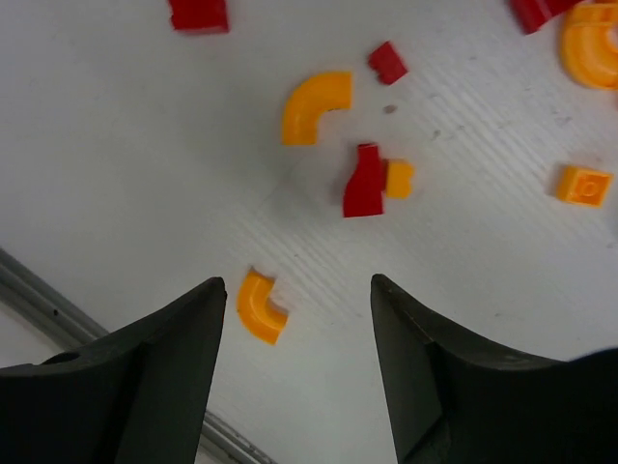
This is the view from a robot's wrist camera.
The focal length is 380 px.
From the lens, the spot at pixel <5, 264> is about 22.4 cm away.
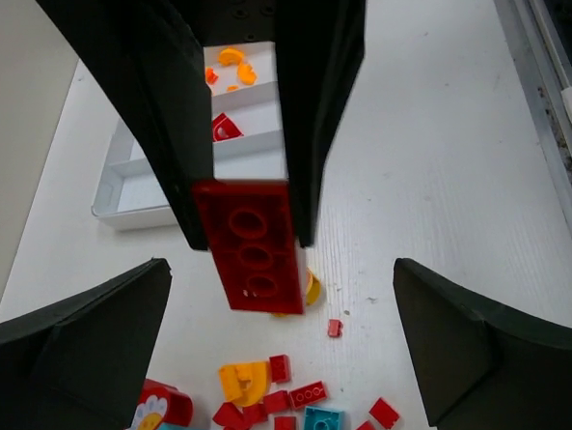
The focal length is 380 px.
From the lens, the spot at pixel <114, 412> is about 10.6 cm away.
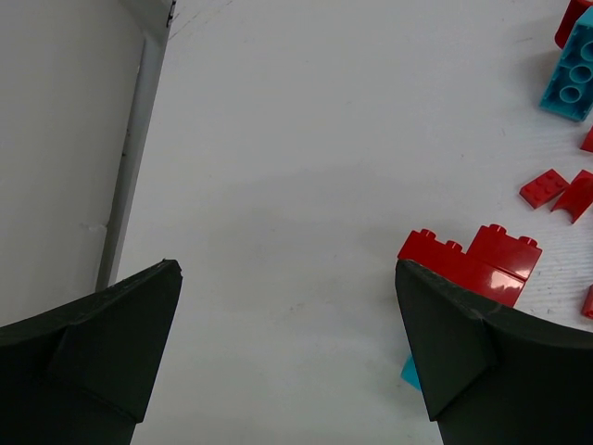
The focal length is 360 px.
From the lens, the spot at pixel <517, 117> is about 27.4 cm away.
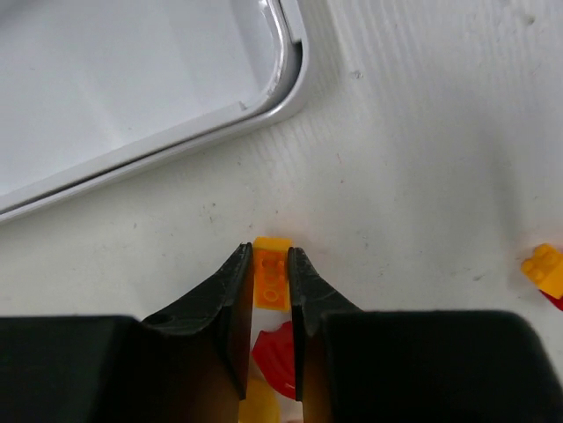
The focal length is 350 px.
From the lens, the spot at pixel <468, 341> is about 3.2 cm away.
